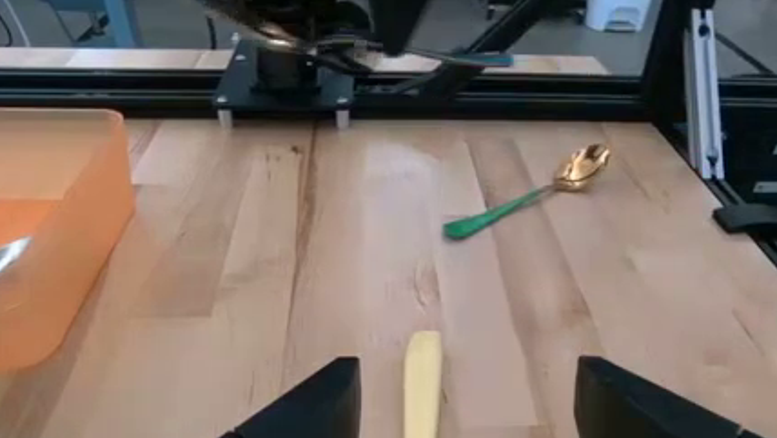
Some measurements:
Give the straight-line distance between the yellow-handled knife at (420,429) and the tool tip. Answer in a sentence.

The distance separating the yellow-handled knife at (420,429) from the fingertips is 7.3 inches.

